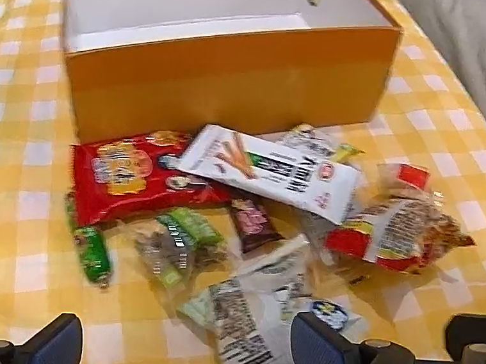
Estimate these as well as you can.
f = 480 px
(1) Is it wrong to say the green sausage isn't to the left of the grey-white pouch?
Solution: Yes
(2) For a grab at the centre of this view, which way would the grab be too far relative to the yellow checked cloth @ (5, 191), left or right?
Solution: Right
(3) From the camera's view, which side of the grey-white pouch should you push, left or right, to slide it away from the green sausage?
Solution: Left
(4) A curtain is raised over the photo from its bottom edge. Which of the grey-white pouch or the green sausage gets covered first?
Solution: The grey-white pouch
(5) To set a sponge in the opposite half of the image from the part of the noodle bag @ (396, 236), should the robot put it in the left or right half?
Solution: Left
